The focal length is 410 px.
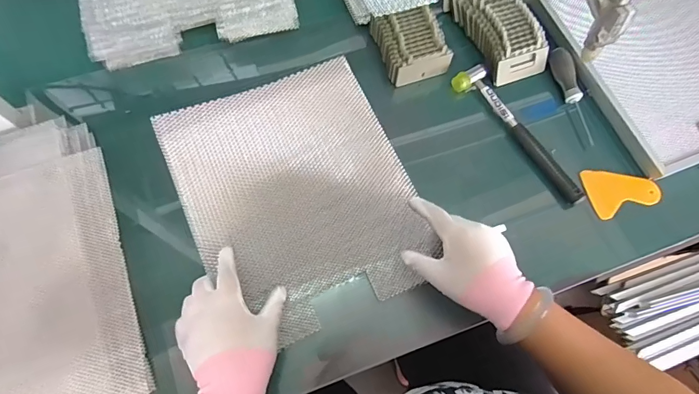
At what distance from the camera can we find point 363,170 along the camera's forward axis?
539 millimetres

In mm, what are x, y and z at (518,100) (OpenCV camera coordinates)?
(282, -162, 681)

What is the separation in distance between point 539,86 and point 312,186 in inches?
15.74

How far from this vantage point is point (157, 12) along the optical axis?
0.562 meters

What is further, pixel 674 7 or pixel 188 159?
pixel 674 7

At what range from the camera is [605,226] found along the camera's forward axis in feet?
2.677

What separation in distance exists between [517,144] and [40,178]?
24.43 inches

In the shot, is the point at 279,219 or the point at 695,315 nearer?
the point at 279,219

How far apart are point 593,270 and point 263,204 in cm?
69.6

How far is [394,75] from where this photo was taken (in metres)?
0.587

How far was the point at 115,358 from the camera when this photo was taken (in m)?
0.431

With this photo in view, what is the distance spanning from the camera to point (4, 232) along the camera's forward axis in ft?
1.574

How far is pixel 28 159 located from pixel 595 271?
3.178ft

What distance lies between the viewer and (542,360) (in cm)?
40.6

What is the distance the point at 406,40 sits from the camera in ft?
1.902

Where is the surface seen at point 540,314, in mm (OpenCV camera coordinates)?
(195, 120, 417)

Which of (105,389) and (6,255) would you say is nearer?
(105,389)

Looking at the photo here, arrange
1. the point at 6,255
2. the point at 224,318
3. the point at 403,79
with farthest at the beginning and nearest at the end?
the point at 403,79 → the point at 6,255 → the point at 224,318

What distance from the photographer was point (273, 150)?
1.758 feet

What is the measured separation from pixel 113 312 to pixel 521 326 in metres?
0.434

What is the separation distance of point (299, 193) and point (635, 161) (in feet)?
1.571

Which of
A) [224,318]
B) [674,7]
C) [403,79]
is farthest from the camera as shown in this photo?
[674,7]

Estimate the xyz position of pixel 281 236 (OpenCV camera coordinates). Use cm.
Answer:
(-8.5, 4.9, 50.9)
